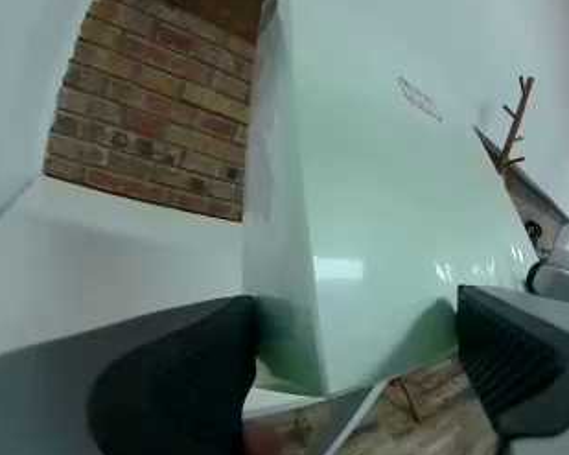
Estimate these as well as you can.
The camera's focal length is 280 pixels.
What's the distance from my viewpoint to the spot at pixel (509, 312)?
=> Approximately 6.0cm.
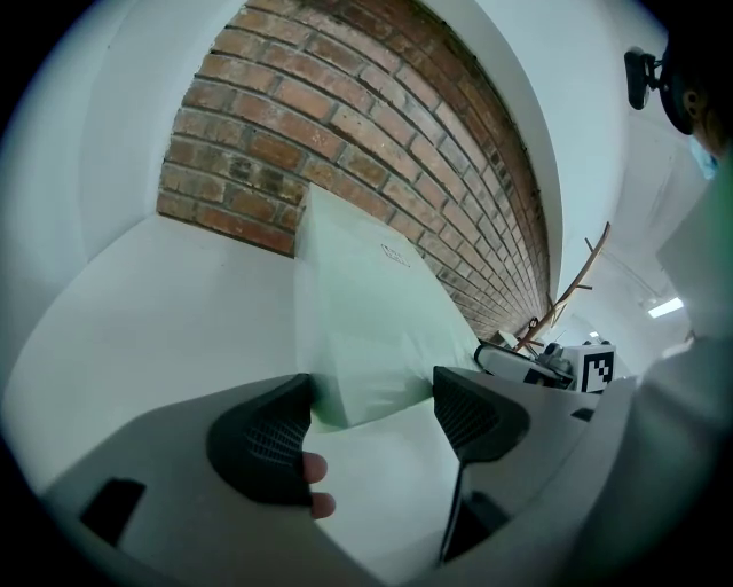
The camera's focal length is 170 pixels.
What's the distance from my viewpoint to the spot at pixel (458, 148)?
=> Approximately 34.7cm.
